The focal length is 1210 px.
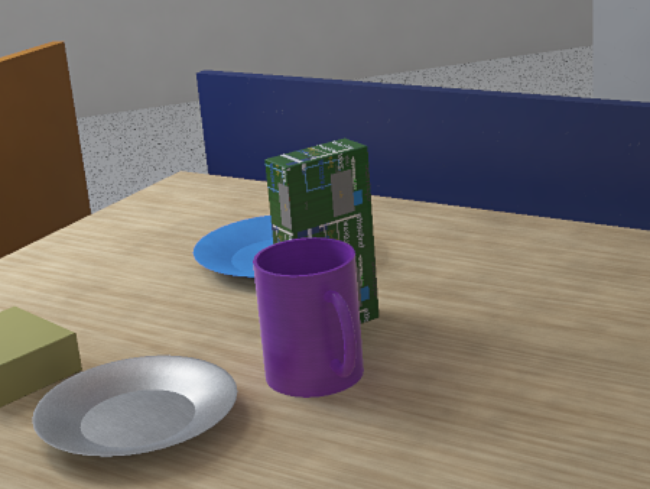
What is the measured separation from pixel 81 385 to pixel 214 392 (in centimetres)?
12.3

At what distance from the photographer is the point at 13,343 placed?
1.10 m

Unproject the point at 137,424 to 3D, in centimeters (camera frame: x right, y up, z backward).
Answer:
(-15.7, -15.1, -101.6)

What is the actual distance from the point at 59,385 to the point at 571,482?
0.45m

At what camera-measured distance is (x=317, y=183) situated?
109.8cm

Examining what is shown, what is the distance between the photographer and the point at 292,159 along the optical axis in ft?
3.60

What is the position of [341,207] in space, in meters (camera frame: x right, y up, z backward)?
(0.015, 0.034, -1.121)

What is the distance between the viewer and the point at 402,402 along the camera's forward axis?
1.02 metres

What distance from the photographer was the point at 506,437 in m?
0.96

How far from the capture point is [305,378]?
103.7 cm

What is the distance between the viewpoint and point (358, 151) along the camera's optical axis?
1.11 metres

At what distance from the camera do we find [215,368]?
1.07 metres

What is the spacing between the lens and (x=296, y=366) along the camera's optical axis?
103.5 cm

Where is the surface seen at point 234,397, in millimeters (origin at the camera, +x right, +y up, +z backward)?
(-76, -128, -1016)

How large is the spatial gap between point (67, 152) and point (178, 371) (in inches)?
30.07

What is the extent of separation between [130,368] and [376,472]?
278 mm
